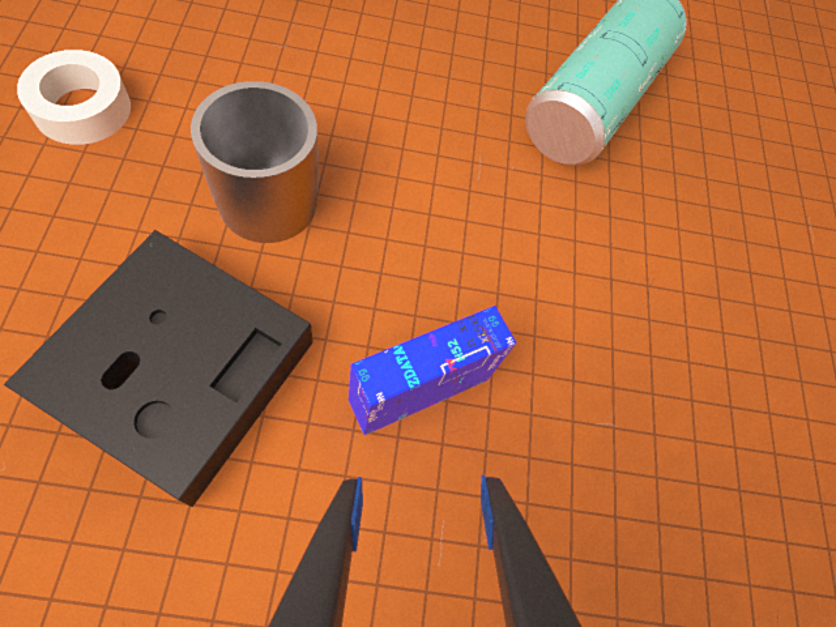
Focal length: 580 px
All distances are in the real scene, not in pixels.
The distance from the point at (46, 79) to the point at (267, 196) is 17cm.
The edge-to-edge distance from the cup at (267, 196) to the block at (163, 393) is 3cm.
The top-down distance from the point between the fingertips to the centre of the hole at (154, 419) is 11cm.
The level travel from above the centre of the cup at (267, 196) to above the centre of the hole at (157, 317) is 10cm.
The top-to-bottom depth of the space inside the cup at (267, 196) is 6cm.
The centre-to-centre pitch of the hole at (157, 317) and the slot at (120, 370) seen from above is 3cm.
